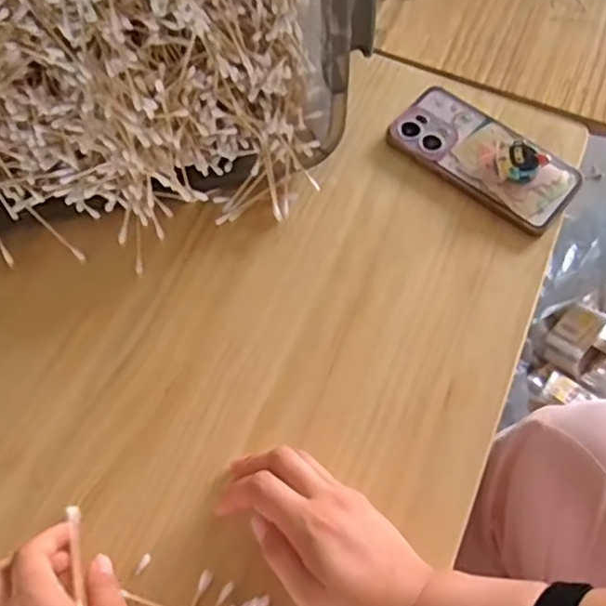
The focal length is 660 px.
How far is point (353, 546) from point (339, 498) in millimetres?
32

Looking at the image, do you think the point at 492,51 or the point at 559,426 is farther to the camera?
the point at 492,51

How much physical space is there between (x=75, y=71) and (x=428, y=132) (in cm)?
28.3

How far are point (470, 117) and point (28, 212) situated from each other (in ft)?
1.243

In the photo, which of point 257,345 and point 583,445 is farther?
point 257,345

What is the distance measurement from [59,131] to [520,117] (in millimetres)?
386

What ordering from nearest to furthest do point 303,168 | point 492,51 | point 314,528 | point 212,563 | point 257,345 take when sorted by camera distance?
1. point 314,528
2. point 212,563
3. point 257,345
4. point 303,168
5. point 492,51

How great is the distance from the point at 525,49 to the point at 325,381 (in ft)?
1.269

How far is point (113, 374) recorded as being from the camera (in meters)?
0.497

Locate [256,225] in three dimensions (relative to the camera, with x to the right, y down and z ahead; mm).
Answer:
(-37, -62, 549)

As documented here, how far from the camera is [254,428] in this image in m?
0.472

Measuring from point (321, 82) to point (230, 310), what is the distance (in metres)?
0.200

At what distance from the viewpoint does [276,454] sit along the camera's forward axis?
411mm

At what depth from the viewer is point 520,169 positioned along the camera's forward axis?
0.550 meters

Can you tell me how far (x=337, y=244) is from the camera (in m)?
0.546

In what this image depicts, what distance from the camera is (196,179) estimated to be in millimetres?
548

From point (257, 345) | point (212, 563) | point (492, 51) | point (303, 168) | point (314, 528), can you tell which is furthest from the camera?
point (492, 51)

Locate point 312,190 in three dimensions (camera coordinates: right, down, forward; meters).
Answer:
(0.009, -0.093, 0.559)

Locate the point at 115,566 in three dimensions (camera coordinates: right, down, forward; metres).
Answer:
(-0.120, 0.170, 0.427)

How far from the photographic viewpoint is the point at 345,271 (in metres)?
0.537

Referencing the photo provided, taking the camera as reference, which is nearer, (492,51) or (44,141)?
(44,141)

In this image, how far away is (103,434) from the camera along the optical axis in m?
0.477

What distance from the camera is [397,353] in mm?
507
